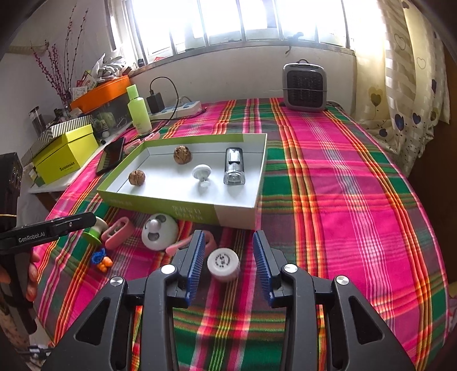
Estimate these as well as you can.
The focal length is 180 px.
Width across the small white round cap, please.
=> approximately 2.8 cm
depth from camera for the small white round cap
=> approximately 13.7 cm
Camera-wise, the bright plaid cloth or the shallow green-and-white tray, which is closer?
=> the shallow green-and-white tray
The small white round cap at pixel (223, 263) is how far from the shallow green-and-white tray at pixel (234, 213)?
=> approximately 4.8 cm
